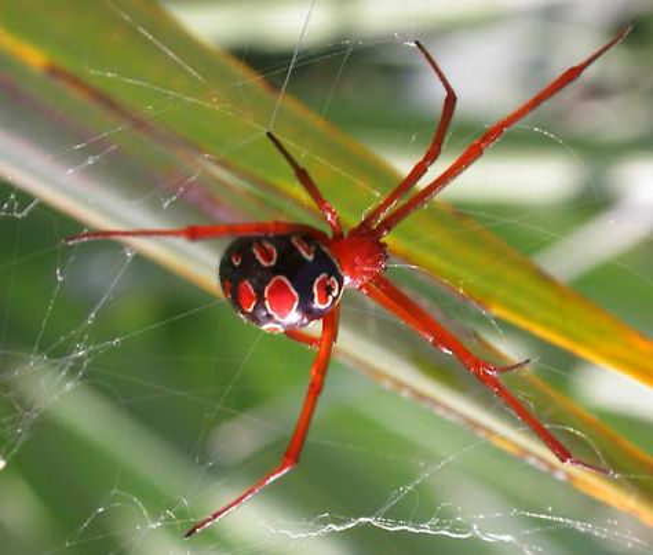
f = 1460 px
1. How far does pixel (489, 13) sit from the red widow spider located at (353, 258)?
Approximately 1.3 inches.
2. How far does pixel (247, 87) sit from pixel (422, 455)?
Approximately 1.4 inches.
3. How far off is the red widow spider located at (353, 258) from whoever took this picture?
Approximately 3.9 inches.
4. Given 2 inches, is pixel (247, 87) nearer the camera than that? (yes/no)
No.
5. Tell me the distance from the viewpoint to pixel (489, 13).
Approximately 4.8 inches.
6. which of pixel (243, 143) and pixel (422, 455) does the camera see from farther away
Pixel (422, 455).
